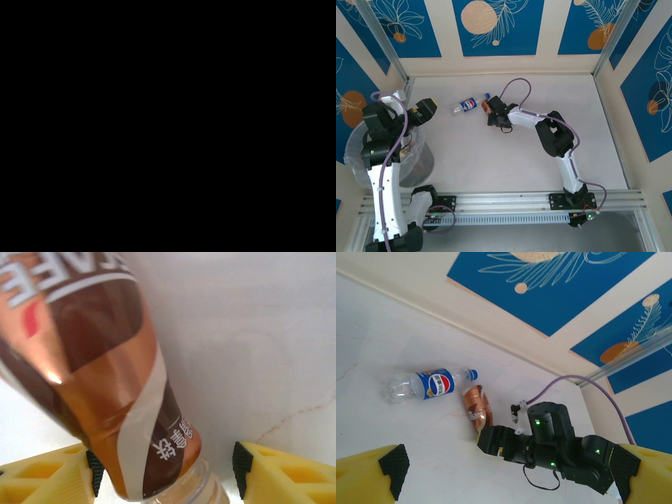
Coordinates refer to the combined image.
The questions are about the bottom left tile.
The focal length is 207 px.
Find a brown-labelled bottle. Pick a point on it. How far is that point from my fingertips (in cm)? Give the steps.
Where the fingertips would meet: at (169, 451), depth ≈ 9.4 cm
Brown-labelled bottle: at (105, 357), depth ≈ 5.7 cm
Ahead = object depth - fingertip depth = 5.7 - 9.4 = -3.7 cm
Right of the fingertips ≈ -1.8 cm
Down from the fingertips ≈ -3.9 cm
Straight-line distance = sqrt(ahead^2 + right^2 + down^2) = sqrt((-3.7)^2 + (-1.8)^2 + (-3.9)^2) = 5.7 cm
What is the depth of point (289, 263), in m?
0.08
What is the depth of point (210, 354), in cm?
9.3
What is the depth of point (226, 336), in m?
0.09
